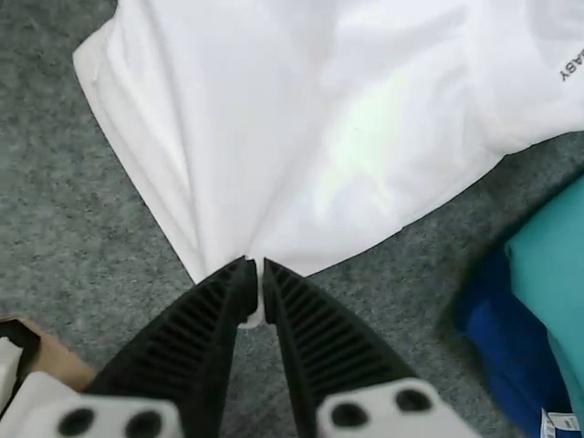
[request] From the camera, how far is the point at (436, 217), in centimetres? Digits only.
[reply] 19.0
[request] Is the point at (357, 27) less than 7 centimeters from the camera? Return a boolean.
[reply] False
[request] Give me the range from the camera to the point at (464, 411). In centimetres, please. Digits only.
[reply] 23.1
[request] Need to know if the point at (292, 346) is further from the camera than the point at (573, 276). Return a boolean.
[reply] False
